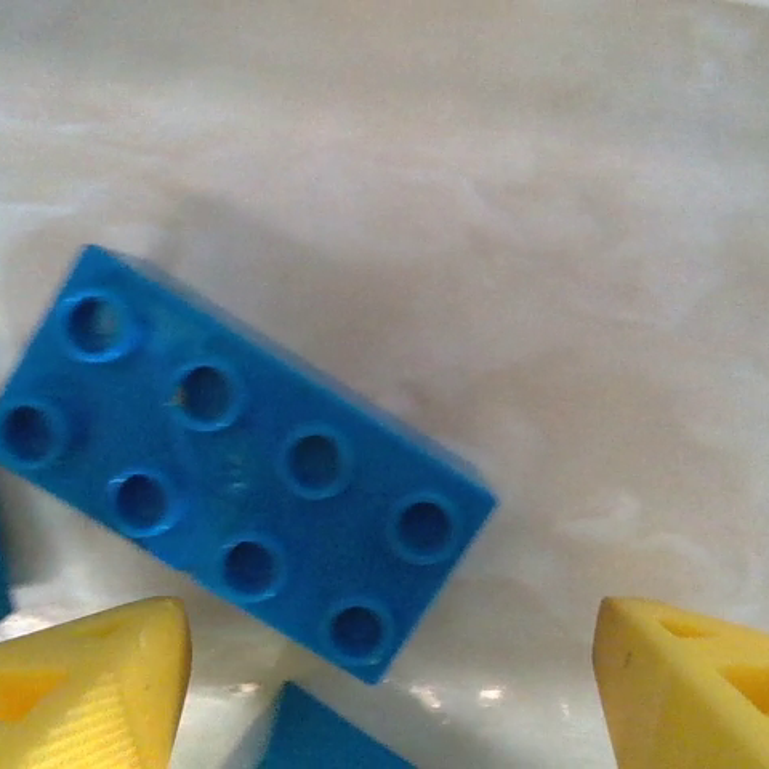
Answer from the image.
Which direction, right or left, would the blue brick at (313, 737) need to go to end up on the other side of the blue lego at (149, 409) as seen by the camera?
Left.

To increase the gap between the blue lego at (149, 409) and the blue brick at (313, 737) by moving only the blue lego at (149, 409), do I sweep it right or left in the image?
Left.

